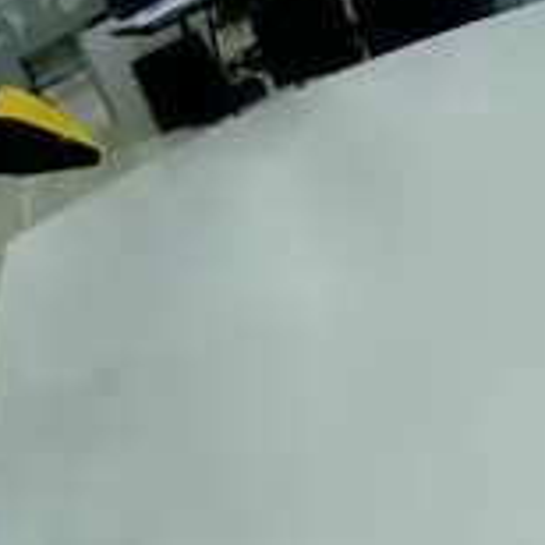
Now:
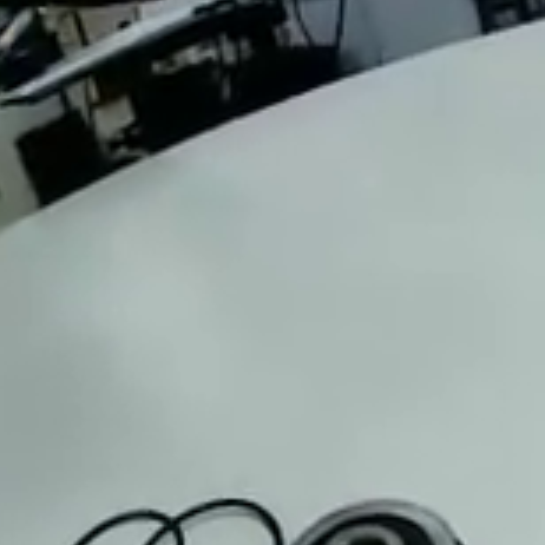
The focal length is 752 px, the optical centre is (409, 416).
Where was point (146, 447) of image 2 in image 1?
[312, 541]
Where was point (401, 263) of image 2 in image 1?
out of view
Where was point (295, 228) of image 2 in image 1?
[482, 207]
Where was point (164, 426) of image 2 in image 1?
[335, 508]
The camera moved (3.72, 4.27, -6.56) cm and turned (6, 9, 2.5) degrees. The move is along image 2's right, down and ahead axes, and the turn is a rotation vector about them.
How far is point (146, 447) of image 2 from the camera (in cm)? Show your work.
Same point in image 1: (312, 541)
Lens distortion: too large to triangulate
Estimated depth ~ 24.5 cm
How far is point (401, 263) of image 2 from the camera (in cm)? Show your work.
Same point in image 1: out of view, so can't triangulate
Estimated depth ~ 31.4 cm
